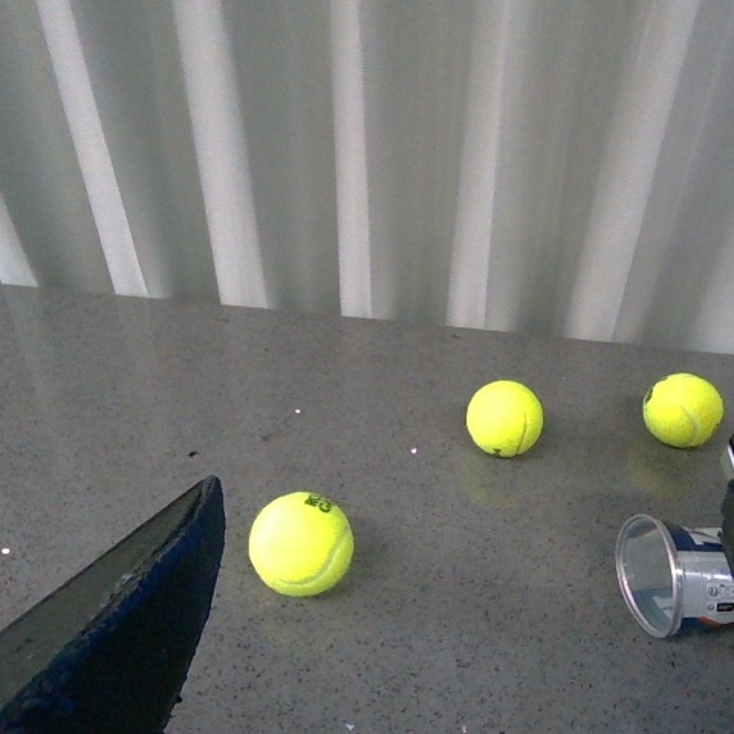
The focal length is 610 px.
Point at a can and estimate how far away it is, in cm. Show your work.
Location: (673, 566)
Edge pixels: (664, 522), (689, 629)
Size in pixels = sqrt((689 - 664)^2 + (629 - 522)^2) = 110 px
True size ≈ 6.7 cm
Distance = focal length * true size / size in pixels = 610 * 6.7 / 110 = 37.2 cm
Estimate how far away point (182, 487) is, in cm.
49.0
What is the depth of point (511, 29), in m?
0.568
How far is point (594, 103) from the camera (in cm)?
61.8
